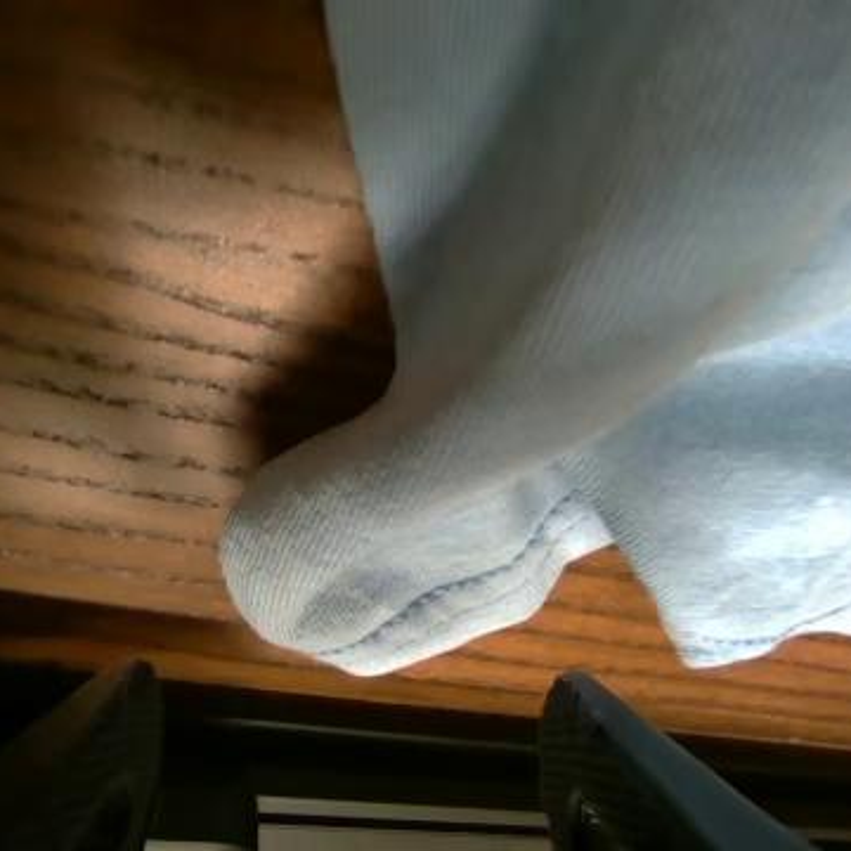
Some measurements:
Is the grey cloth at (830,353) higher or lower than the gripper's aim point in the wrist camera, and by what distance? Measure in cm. Up by 4.0 centimeters.
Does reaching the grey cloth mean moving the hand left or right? Right.
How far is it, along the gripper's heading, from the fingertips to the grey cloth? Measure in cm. 1.5 centimeters.
